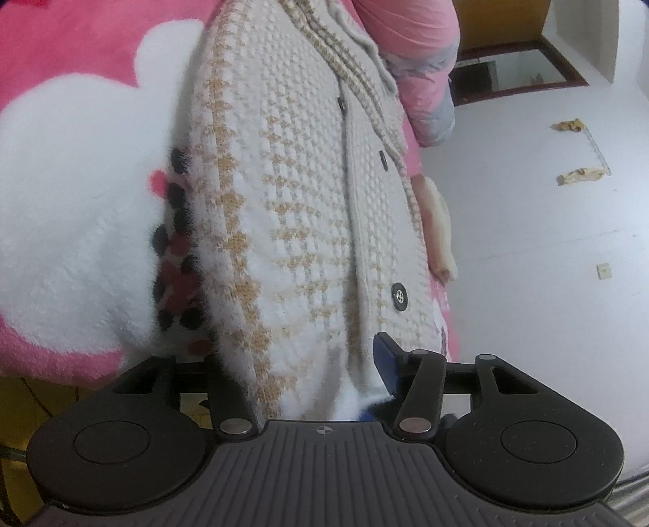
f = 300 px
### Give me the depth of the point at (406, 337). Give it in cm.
28.0 cm

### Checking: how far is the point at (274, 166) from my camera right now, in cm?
14.3 cm

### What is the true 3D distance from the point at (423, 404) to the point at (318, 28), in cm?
34.0 cm

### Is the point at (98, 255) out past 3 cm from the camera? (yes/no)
Yes

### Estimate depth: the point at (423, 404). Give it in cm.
6.8 cm

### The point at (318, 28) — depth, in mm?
249 mm

